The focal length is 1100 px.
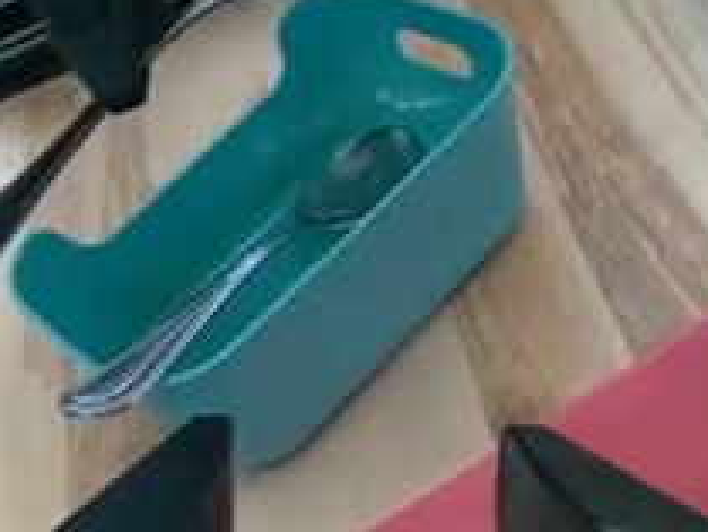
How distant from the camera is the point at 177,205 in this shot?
0.372 meters

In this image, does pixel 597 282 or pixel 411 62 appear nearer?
pixel 597 282

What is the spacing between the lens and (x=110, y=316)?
0.361 meters

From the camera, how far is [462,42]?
0.341m

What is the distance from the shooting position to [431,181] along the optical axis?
303mm

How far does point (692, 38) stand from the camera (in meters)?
0.387

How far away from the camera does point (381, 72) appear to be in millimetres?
381

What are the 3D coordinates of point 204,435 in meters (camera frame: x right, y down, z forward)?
(-0.014, 0.015, 0.099)

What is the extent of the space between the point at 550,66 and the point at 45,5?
193 mm

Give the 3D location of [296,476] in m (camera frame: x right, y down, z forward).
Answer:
(-0.017, 0.061, 0.321)

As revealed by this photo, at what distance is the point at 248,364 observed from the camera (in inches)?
11.16

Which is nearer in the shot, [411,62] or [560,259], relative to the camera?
[560,259]

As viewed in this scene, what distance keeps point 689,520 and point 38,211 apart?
0.409 meters

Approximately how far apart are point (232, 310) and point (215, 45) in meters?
0.182

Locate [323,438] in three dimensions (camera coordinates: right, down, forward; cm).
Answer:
(-1.0, 5.1, 32.6)

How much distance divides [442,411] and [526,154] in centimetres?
10.5

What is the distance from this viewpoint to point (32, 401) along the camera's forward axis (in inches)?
15.01

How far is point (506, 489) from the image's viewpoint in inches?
3.94

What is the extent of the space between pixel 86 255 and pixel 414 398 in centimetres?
11.7

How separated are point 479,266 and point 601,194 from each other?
44mm
